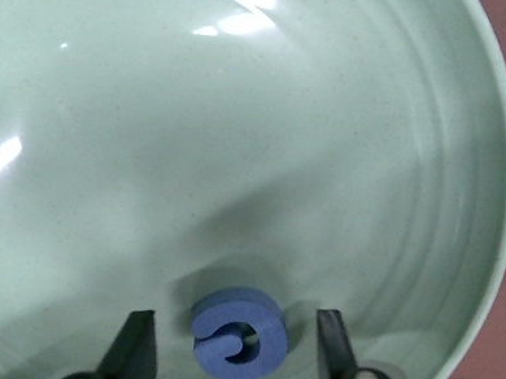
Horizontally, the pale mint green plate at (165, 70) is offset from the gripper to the left.
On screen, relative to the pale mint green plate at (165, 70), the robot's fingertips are lower.
